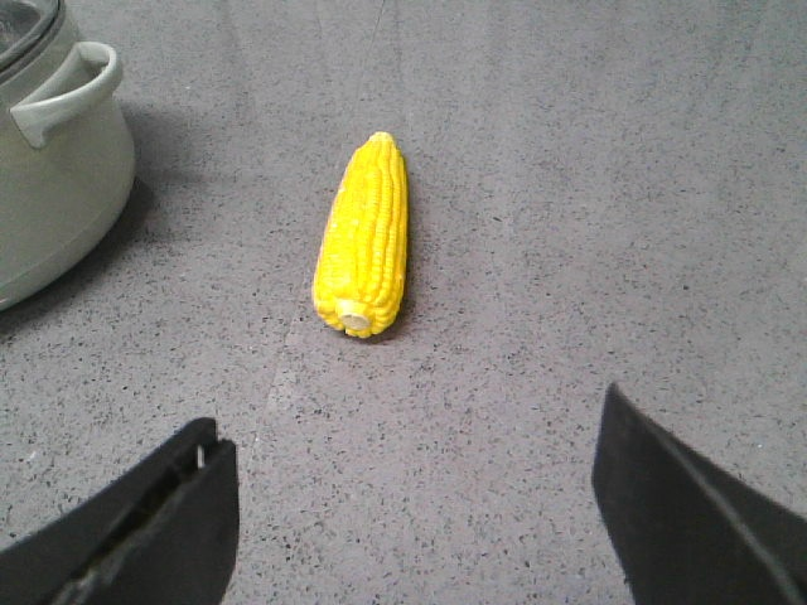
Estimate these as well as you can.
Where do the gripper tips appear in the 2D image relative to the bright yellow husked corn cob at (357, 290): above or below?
below

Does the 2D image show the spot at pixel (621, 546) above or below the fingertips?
below

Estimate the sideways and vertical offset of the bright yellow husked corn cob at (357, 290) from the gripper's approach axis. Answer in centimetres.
2.7 left, 4.8 down

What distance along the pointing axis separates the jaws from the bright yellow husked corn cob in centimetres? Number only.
21.6

